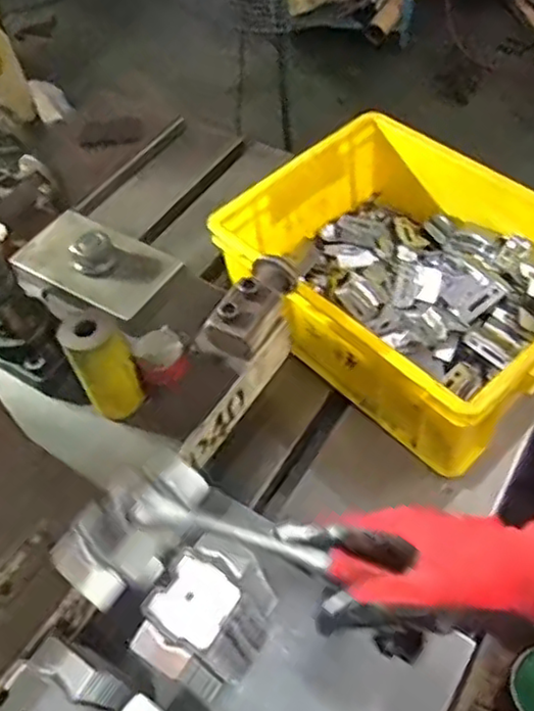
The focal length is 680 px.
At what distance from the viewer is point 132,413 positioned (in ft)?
1.814

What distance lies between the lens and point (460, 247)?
29.30 inches

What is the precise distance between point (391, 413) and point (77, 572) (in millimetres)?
354

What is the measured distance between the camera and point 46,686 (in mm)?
447

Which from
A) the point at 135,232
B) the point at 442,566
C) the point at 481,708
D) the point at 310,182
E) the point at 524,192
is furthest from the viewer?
the point at 135,232

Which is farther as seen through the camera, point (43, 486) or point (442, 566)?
point (43, 486)

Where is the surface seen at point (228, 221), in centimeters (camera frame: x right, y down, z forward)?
(-4.0, -14.2, 70.7)

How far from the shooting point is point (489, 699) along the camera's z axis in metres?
0.634

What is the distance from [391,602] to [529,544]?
85 mm

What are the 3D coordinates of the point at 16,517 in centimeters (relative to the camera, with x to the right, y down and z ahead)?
(-18.5, 11.8, 52.9)

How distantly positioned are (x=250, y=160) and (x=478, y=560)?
0.663m

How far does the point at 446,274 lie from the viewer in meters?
0.668

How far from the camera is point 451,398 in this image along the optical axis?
0.550 m

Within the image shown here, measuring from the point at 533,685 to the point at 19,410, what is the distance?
55.1 centimetres

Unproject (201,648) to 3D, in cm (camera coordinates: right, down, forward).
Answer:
(-4.2, 19.0, 47.2)

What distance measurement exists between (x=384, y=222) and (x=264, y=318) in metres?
0.275

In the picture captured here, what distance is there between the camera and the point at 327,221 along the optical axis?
812mm

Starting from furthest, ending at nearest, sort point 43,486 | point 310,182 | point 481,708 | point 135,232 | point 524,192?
point 135,232 > point 310,182 > point 524,192 > point 481,708 > point 43,486

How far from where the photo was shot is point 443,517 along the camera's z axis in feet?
1.302

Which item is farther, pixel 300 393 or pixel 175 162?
pixel 175 162

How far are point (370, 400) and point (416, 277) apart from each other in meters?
0.131

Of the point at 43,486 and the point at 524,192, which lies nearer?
the point at 43,486

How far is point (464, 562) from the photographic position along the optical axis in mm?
378
